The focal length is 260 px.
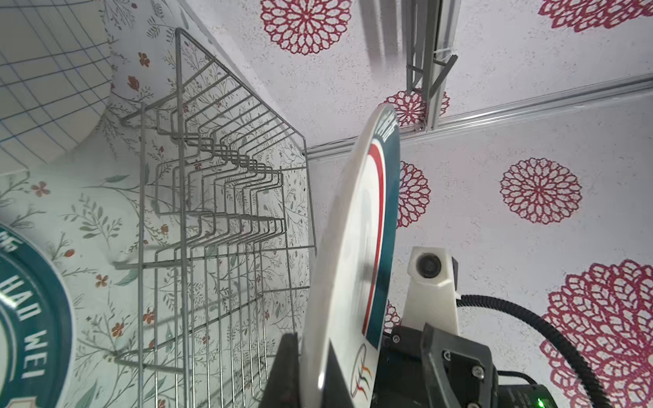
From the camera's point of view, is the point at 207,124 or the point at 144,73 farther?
the point at 207,124

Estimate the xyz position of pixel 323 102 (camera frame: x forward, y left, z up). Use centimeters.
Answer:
(72.4, 1.5, 26.4)

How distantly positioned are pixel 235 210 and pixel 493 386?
15.97 inches

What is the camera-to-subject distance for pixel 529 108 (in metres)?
0.781

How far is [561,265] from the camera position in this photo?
0.701 m

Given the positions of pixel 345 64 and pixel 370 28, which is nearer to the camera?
pixel 370 28

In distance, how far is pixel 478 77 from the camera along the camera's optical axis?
0.675 meters

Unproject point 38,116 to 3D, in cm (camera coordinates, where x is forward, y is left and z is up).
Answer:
(20.0, 24.4, 7.0)

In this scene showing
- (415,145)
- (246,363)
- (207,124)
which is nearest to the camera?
(207,124)

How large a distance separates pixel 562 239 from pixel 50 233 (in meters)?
0.965

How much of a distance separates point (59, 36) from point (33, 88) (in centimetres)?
6.1

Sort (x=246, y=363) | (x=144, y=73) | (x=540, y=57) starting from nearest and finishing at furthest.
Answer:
(x=144, y=73), (x=246, y=363), (x=540, y=57)

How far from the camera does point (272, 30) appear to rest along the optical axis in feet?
1.674

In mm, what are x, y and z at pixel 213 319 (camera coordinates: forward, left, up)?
(383, 170, -160)

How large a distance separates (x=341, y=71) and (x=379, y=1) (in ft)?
0.543

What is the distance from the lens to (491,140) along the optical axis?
2.670 ft

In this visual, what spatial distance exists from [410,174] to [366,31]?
0.442 metres

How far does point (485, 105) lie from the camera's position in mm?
783

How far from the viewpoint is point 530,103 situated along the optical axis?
2.543 feet

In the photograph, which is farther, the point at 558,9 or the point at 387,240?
the point at 558,9

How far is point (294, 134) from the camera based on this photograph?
849 millimetres

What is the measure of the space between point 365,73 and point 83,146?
572 millimetres

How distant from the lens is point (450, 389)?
6.29 inches
